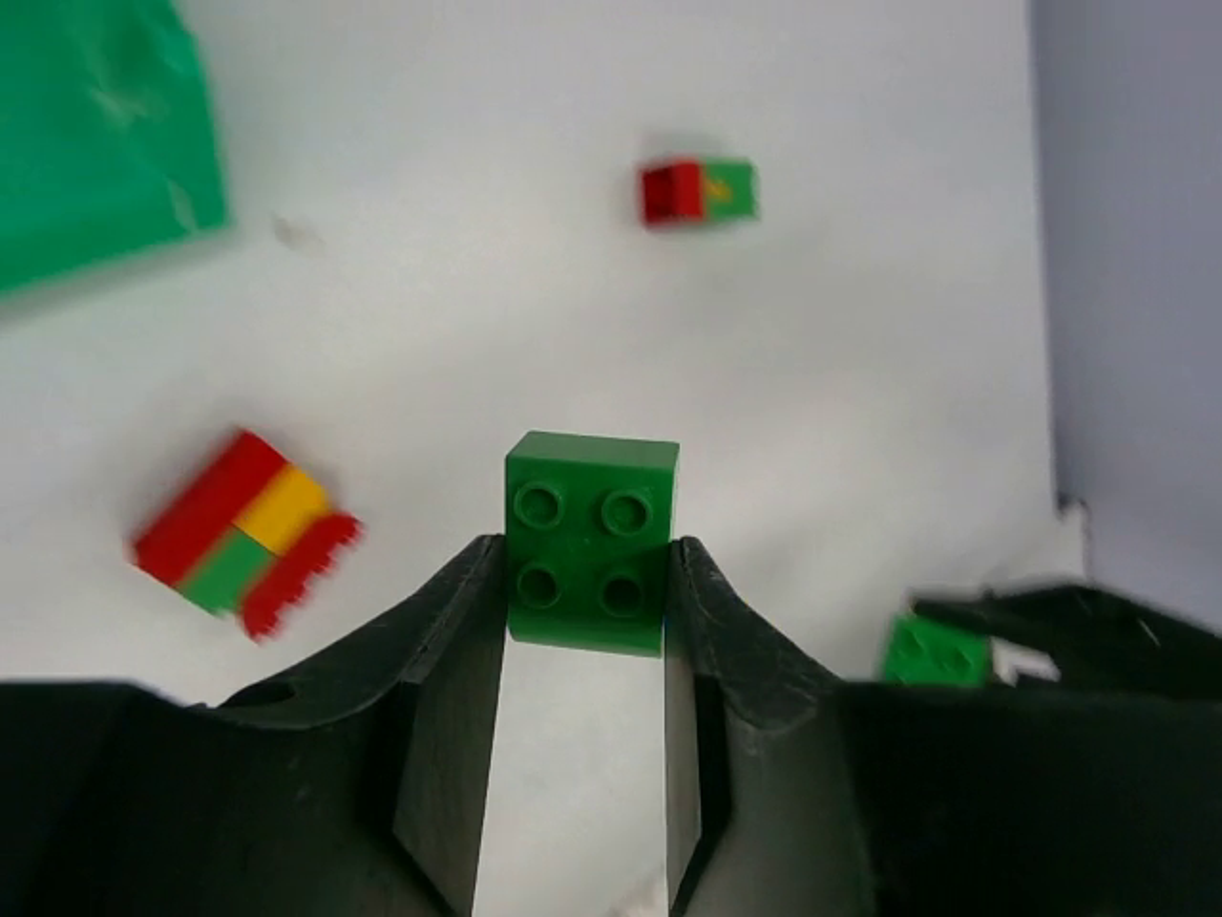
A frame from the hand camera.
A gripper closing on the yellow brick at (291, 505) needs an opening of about 0.02 m.
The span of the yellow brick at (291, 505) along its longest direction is 0.03 m.
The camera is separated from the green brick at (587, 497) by 0.14 m.
